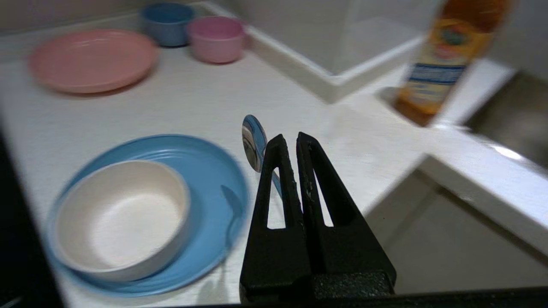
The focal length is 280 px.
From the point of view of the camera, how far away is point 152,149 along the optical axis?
0.38 metres

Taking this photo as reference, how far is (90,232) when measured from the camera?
28.7 centimetres

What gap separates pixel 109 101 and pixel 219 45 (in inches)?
8.99

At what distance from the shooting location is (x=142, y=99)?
0.48 metres

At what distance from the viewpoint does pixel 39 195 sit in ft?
1.08

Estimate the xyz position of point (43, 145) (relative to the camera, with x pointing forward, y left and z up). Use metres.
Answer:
(0.383, 0.317, 0.019)

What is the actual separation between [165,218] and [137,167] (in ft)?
0.21

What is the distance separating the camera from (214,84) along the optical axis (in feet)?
1.73

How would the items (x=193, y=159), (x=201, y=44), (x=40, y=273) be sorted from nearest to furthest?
(x=40, y=273) → (x=193, y=159) → (x=201, y=44)

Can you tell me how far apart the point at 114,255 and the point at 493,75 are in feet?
2.44

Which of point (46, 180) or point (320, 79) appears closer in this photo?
point (46, 180)

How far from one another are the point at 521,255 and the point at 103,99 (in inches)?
28.08

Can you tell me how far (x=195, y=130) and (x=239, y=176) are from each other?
0.14 m

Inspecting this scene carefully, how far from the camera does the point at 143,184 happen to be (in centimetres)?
31.7

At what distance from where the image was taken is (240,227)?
307mm

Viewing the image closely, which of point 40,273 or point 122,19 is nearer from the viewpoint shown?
point 40,273

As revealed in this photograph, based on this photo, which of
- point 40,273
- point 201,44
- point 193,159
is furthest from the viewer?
point 201,44

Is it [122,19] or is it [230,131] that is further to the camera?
[122,19]

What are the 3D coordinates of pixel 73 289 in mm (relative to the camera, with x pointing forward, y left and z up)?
(263, 189, -125)

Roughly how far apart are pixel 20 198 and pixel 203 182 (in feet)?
0.68

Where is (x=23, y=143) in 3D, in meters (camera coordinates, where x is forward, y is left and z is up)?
(0.381, 0.343, 0.022)

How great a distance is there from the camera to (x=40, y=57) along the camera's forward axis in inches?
18.88

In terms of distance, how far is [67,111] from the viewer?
1.427ft
